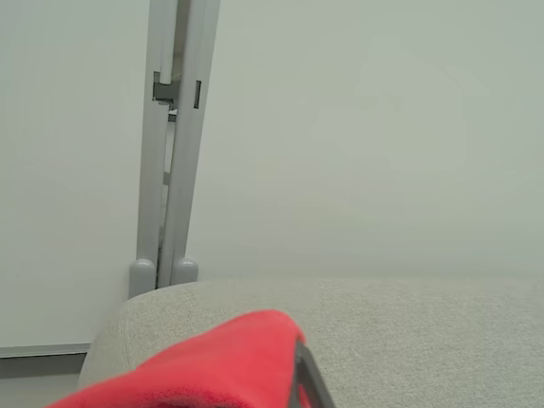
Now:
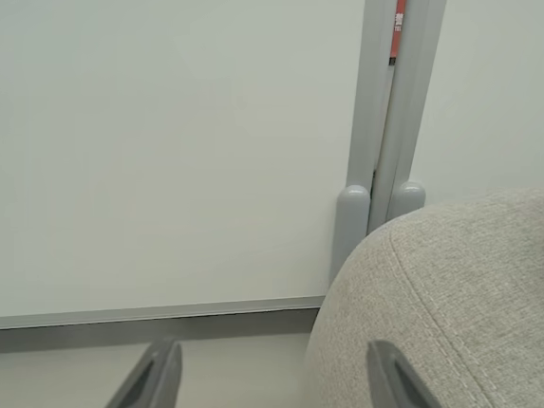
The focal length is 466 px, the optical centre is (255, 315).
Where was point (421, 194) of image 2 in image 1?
[194, 269]
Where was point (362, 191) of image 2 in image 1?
[148, 263]
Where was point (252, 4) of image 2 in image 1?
[56, 127]
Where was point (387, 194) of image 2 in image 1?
[169, 267]
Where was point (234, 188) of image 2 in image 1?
[43, 255]
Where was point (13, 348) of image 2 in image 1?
out of view
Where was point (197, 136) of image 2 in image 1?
[11, 214]
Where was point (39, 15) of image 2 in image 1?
out of view
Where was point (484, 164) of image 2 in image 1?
[237, 250]
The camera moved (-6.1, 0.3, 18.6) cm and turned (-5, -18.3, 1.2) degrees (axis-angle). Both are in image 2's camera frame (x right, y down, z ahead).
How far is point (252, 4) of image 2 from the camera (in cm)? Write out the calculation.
Match in image 1: (56, 127)
Lens distortion: too large to triangulate
Depth by eye ≈ 42.7 cm
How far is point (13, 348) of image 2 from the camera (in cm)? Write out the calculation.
Match in image 1: out of view, so can't triangulate
Depth by eye ≈ 67.3 cm
